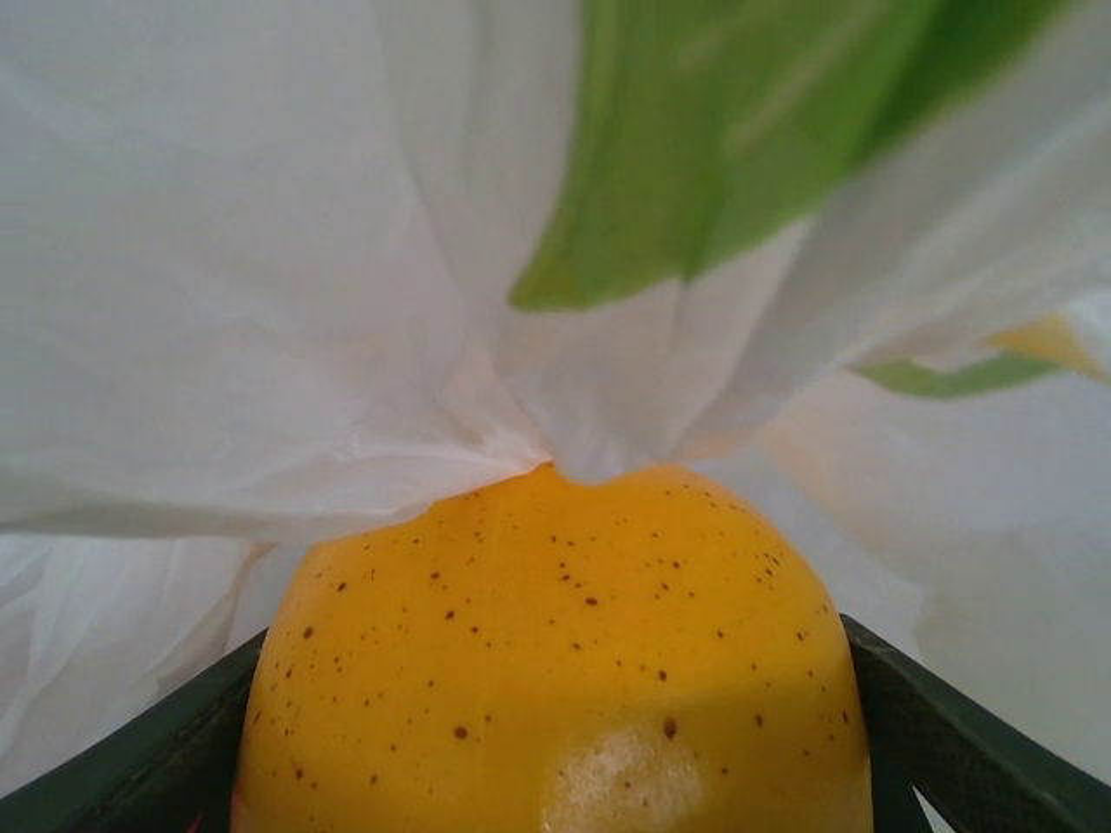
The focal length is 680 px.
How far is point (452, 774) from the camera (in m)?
0.06
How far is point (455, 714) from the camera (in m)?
0.06
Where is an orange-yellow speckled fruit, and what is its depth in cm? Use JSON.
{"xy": [556, 669], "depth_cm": 6.3}
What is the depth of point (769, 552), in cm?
8.0
